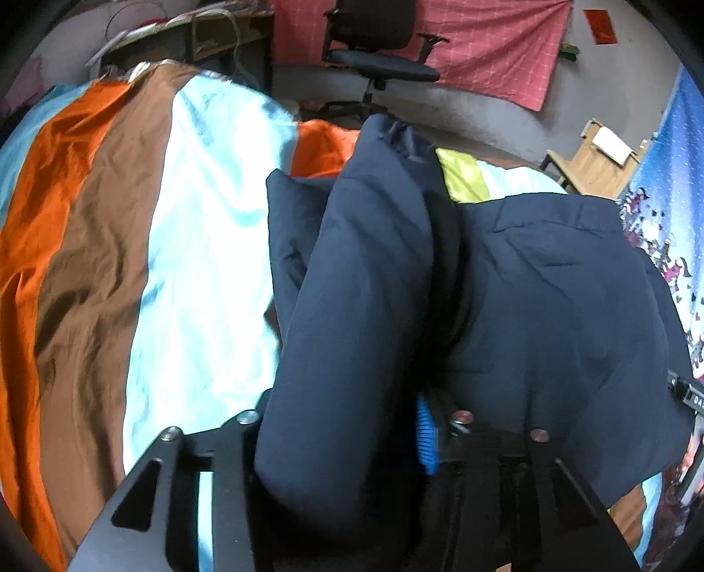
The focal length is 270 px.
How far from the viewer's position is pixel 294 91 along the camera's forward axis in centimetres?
134.7

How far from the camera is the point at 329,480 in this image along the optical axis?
0.061m

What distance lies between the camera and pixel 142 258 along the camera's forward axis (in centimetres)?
24.1

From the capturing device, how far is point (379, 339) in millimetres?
87

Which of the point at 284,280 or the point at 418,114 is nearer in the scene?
the point at 284,280

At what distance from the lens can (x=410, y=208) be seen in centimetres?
11.8

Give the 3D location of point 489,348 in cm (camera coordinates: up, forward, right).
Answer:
(-2.7, 13.1, 7.2)

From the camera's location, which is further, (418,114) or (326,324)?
(418,114)

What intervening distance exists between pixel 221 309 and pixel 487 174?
0.510m

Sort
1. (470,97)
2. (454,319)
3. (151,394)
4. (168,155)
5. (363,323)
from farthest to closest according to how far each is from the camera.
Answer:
(470,97) > (168,155) > (151,394) > (454,319) > (363,323)

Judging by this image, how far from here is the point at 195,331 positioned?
8.63 inches

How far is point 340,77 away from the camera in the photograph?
1.266 metres

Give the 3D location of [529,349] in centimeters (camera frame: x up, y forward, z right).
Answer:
(-2.9, 12.9, 9.9)

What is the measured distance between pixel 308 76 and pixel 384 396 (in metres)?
1.859

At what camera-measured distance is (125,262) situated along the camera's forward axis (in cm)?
22.9

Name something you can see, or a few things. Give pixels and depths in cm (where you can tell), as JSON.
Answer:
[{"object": "blue printed hanging", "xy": [669, 185]}, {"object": "large dark navy padded jacket", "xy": [550, 308], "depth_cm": 13.6}, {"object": "bright striped cover", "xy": [185, 229], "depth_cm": 25.6}]

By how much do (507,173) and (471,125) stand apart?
154.0cm

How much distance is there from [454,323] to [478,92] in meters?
1.979
